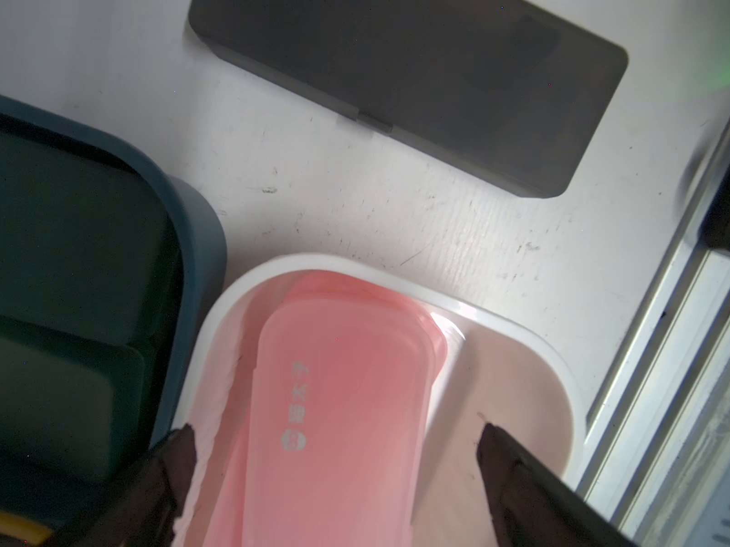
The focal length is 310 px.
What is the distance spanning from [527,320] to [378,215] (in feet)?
0.353

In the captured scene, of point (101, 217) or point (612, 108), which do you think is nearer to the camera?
point (101, 217)

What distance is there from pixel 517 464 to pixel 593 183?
0.163 meters

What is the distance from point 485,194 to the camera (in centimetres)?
18.0

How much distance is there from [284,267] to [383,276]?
0.038 m

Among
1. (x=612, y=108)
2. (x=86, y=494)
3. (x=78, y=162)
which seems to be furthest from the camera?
(x=612, y=108)

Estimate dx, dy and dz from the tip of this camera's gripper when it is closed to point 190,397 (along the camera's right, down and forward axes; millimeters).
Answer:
(-61, -3, 21)

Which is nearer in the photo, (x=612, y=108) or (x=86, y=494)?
(x=86, y=494)

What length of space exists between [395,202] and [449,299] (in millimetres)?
75

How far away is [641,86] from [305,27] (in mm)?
179

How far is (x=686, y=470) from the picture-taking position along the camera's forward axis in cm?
21.4

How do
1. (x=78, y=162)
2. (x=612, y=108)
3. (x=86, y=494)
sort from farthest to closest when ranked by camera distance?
(x=612, y=108) > (x=86, y=494) > (x=78, y=162)

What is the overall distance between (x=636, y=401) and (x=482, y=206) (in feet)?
0.498

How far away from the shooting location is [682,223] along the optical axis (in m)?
0.191

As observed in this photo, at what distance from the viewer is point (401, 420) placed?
13.5 cm

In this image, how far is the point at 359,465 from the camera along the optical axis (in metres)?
0.134

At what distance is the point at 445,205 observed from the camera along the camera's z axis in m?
0.179

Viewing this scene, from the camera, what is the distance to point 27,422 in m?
0.125

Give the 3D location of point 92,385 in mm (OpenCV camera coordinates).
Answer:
(-115, 45, 120)

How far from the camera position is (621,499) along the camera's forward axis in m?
0.218

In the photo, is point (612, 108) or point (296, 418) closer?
point (296, 418)

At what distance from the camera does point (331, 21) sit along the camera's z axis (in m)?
0.136

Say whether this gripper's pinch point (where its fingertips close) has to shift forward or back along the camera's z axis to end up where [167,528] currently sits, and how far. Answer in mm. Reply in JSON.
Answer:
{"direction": "back", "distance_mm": 18}

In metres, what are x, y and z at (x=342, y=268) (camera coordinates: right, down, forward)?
(-0.009, -0.002, 0.115)

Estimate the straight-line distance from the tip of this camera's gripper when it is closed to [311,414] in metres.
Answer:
0.035

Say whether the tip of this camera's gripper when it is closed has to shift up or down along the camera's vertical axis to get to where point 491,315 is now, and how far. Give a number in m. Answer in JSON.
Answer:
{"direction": "up", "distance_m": 0.034}

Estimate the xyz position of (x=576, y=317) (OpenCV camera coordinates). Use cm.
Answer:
(12.5, 2.4, 19.7)
